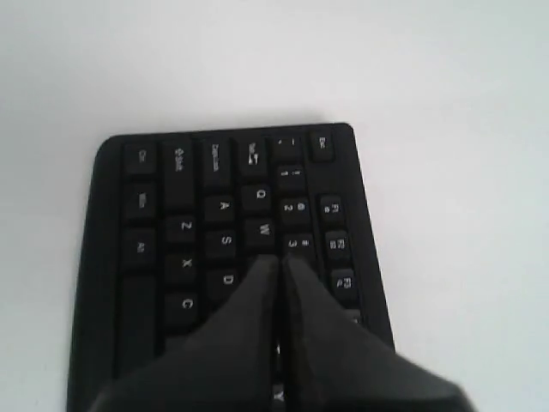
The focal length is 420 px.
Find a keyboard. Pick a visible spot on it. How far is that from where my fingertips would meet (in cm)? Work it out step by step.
Where the fingertips would meet: at (279, 307), depth ≈ 12.0 cm
Keyboard: at (185, 206), depth ≈ 21.0 cm
Ahead = object depth − fingertip depth = 21.0 − 12.0 = 9.0 cm
Right of the fingertips ≈ -4.5 cm
Down from the fingertips ≈ -2.5 cm
Total distance = √(ahead² + right² + down²) = √(9.0² + (-4.5)² + (-2.5)²) = 10.4 cm
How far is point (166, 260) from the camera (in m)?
0.200
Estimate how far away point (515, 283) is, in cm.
22.8
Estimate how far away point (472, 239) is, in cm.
23.7
